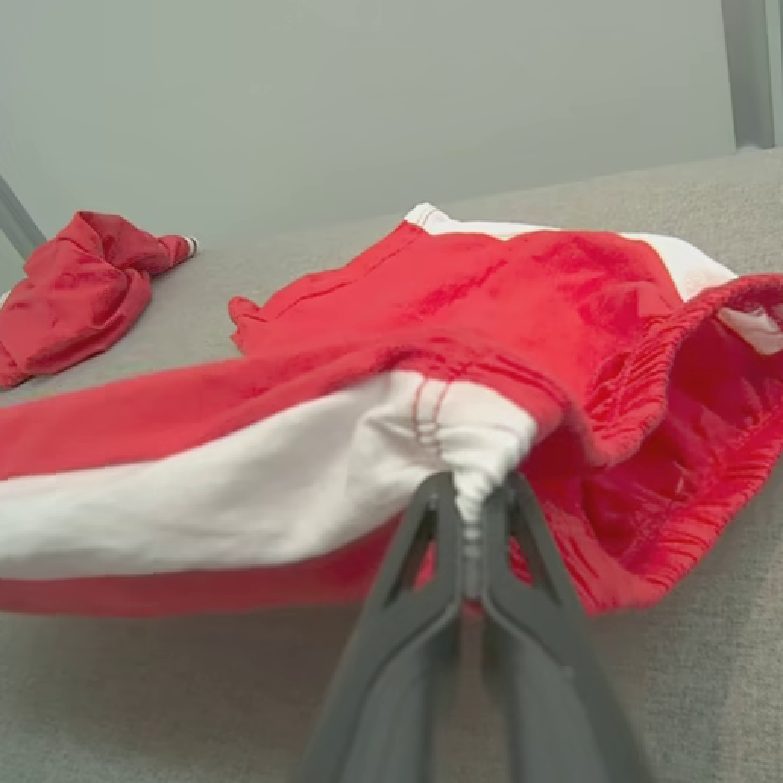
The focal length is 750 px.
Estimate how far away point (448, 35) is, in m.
0.739
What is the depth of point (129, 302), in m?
0.511
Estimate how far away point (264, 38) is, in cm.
79.8
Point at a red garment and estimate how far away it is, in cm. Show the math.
Pixel: (70, 308)
Edge pixels: (1, 386), (134, 226)
Apparent span = √((134 - 1)² + (386 - 226)²) = 208 px
Actual span ≈ 14.7 cm
Depth = focal length · actual span / apparent span = 750 · 14.7 / 208 = 53.0 cm
